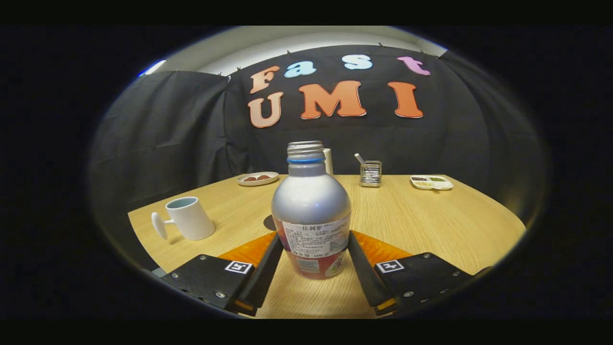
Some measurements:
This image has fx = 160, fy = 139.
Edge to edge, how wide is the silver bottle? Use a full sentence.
To grasp the silver bottle, the gripper must open about 6.0 centimetres.

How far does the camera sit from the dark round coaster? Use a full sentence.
The dark round coaster lies at roughly 33.2 centimetres from the camera.

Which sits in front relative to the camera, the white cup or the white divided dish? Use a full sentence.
Weighing the white cup against the white divided dish for camera distance, the nearer is the white cup.

